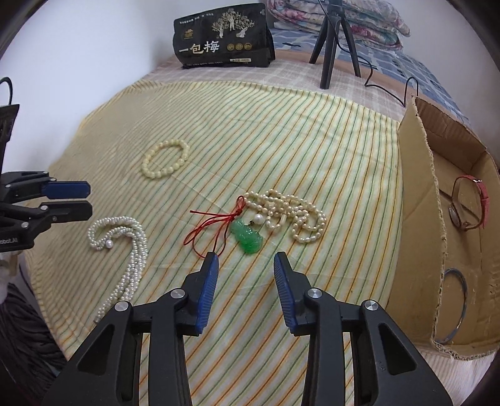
How big is the green jade pendant along its longest side? Roughly is fine. Answer in a sentence.
Tip to tip, the green jade pendant measures about 0.03 m.
Is the green jade pendant's width under 0.029 m?
Yes.
How do the black snack bag and the green jade pendant compare, which is closer to the camera? Answer in a sentence.
Of the black snack bag and the green jade pendant, the camera is closer to the green jade pendant.
